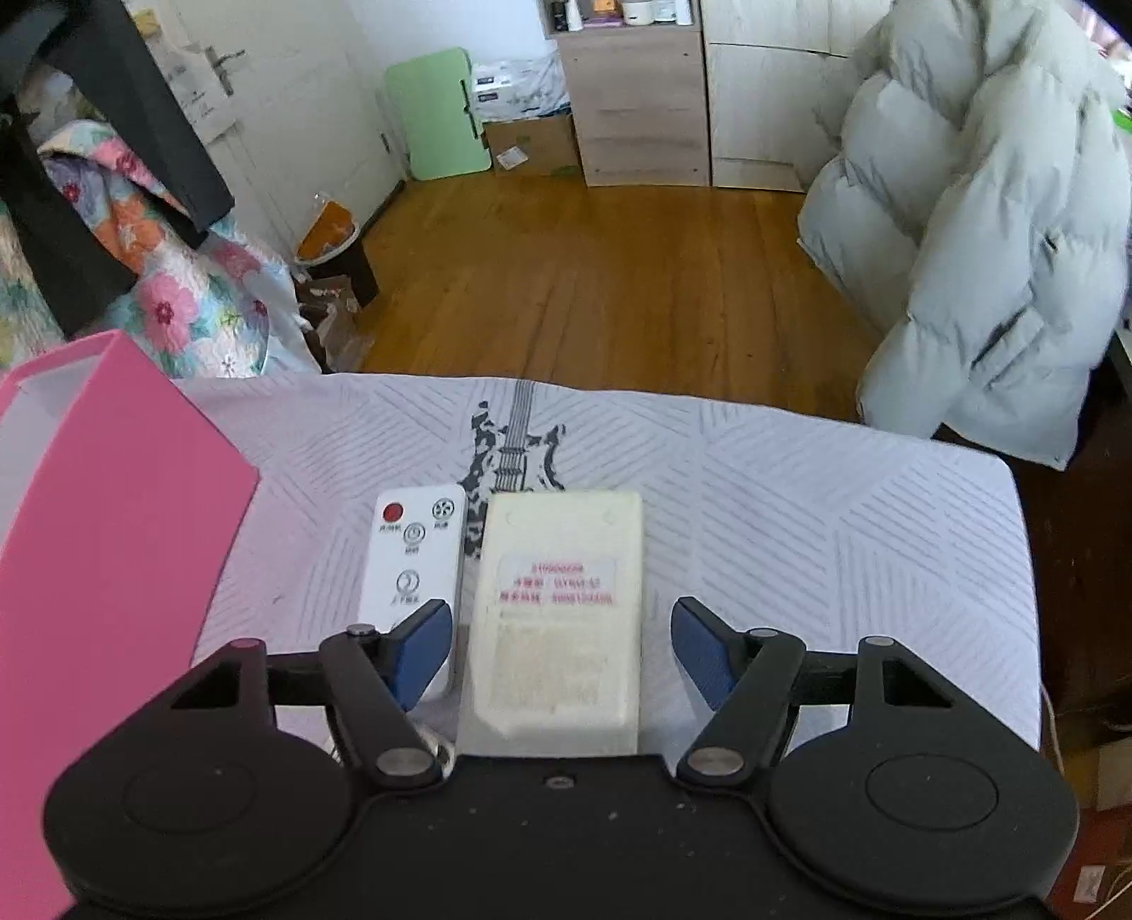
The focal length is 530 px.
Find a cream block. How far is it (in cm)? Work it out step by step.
Position in the image: (559, 609)
Opposite edges: (471, 621), (642, 625)
Size in pixels = sqrt((642 - 471)^2 + (625 - 621)^2) = 171 px
Actual size: about 5.3 cm
Depth = focal length * actual size / size in pixels = 530 * 5.3 / 171 = 16.4 cm
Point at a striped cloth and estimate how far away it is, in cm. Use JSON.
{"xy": [814, 510], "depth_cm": 17.8}
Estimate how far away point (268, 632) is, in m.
0.19
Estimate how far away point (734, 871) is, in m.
0.04
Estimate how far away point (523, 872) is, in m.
0.04
